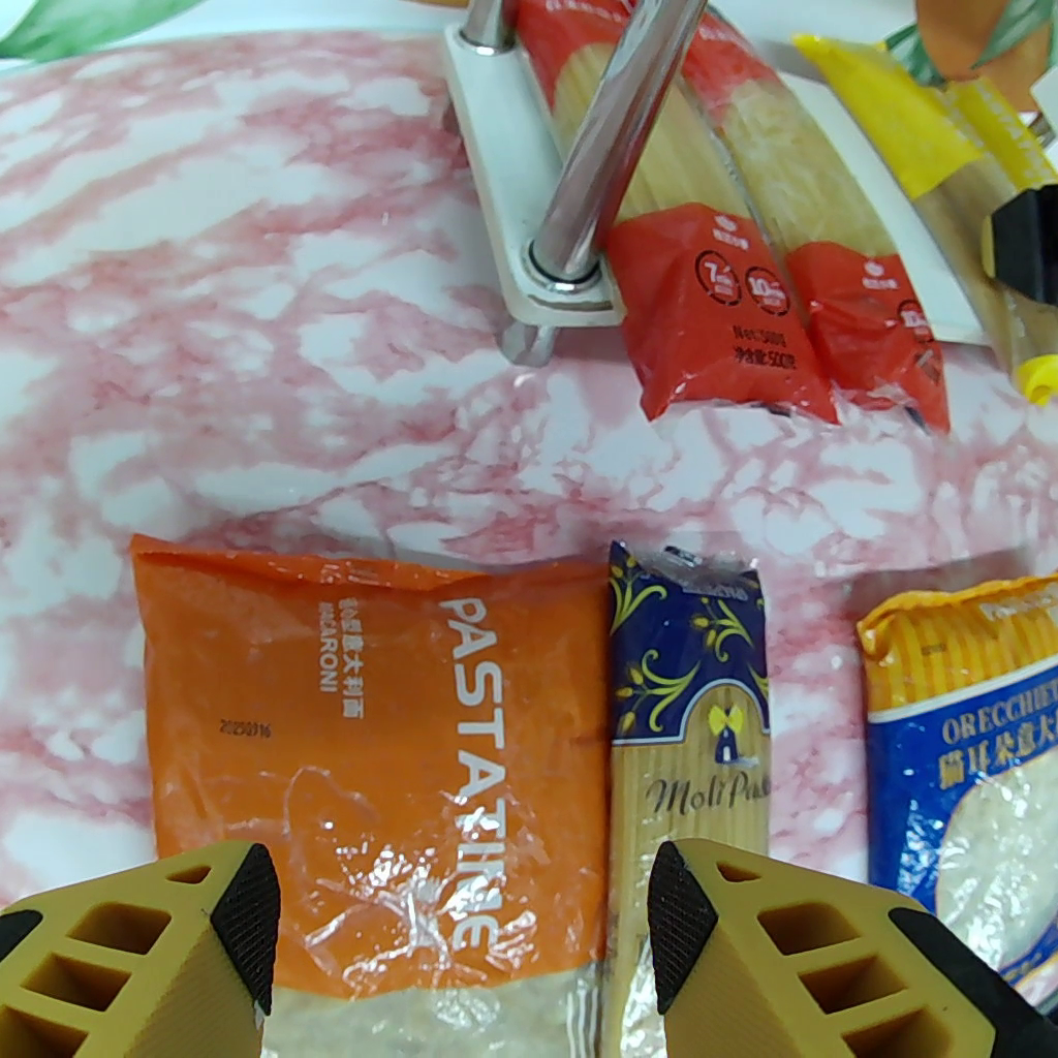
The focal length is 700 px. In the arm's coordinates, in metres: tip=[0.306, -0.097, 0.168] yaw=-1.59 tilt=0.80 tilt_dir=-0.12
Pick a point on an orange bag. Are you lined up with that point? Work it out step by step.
Orange bag: at (375, 745)
Where the gripper would land if it went straight down: (385, 803)
Gap right in the image ≈ -0.003 m
Gap up in the image ≈ 0.019 m
Image right, in the arm's axes = (cos(yaw), sin(yaw)) = (cos(-1.59), sin(-1.59)) = (-0.019, -1.000)
Image up, in the arm's axes = (-sin(yaw), cos(yaw)) = (1.000, -0.019)
Move = gap right × image right + gap up × image up = -0.003 × (-0.019, -1.000) + 0.019 × (1.000, -0.019) = (0.019, 0.003) m
New position = tip + move = (0.306, -0.097) + (0.019, 0.003) = (0.325, -0.094) m
Length of the move = √(0.019² + 0.003²) = 0.019 m
Lined up (within 0.02 m)? 0.019 < 0.02, so yes
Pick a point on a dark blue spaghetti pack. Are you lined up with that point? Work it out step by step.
Dark blue spaghetti pack: at (687, 722)
Where the gripper would land if it went straight down: (385, 803)
Gap right in the image ≈ 0.105 m
Gap up in the image ≈ 0.023 m
Image right, in the arm's axes = (cos(yaw), sin(yaw)) = (cos(-1.59), sin(-1.59)) = (-0.019, -1.000)
Image up, in the arm's axes = (-sin(yaw), cos(yaw)) = (1.000, -0.019)
Move = gap right × image right + gap up × image up = 0.105 × (-0.019, -1.000) + 0.023 × (1.000, -0.019) = (0.021, -0.105) m
New position = tip + move = (0.306, -0.097) + (0.021, -0.105) = (0.327, -0.202) m
Length of the move = √(0.021² + (-0.105)²) = 0.107 m
Lined up (within 0.02 m)? 0.107 ≥ 0.02, so no
